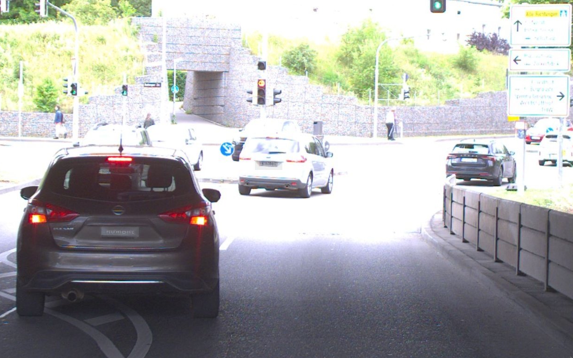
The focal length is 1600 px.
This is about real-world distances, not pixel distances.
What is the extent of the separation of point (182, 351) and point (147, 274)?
3.56ft

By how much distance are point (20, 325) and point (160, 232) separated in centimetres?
156

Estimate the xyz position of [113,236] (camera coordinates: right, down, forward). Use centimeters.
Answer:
(-139, 46, 1284)

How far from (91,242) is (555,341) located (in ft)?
12.6

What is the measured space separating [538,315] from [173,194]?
370 centimetres

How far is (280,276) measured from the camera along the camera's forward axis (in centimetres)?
1910

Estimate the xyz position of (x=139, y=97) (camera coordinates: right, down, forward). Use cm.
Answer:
(-718, -394, 7757)

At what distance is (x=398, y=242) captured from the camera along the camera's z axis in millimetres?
26638

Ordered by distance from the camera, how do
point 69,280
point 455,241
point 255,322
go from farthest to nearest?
point 455,241 → point 255,322 → point 69,280

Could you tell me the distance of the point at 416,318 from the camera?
48.3ft

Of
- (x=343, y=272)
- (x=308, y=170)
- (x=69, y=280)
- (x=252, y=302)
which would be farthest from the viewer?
(x=308, y=170)

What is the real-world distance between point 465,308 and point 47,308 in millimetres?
4430

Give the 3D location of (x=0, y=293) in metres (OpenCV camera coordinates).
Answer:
(-2.92, 1.16, 16.30)

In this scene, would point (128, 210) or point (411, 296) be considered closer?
point (128, 210)

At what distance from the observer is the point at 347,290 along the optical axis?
57.7ft

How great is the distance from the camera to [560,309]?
14.5 m

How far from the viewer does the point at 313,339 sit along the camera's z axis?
12882 mm

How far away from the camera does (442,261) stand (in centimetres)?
2241

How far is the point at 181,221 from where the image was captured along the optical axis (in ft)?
42.9

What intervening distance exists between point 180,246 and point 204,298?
459 mm

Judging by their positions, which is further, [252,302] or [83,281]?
[252,302]

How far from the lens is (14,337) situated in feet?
41.7

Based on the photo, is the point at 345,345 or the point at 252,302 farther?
the point at 252,302
